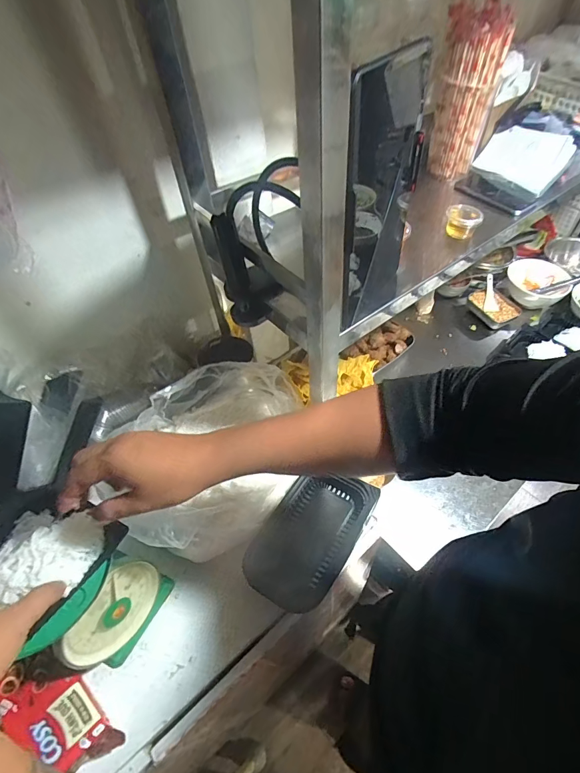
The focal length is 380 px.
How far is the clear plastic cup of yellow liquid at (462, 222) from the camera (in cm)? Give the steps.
Edges: (445, 221), (482, 221)
True size ≈ 6.2 cm
Size in pixels = 482 − 445 = 37 px
Depth = focal length × true size / size in pixels = 380 × 6.2 / 37 = 63.7 cm
